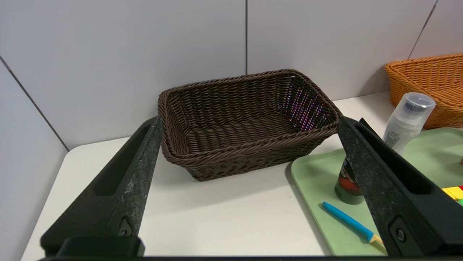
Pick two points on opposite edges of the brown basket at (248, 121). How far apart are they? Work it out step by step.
Physical size ≈ 18.9 cm
Edge pixels: (241, 76), (258, 168)
Size in pixels = √((258 - 241)² + (168 - 76)²) = 94 px
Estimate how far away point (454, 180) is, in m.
0.389
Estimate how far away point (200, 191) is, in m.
0.402
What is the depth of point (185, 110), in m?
0.480
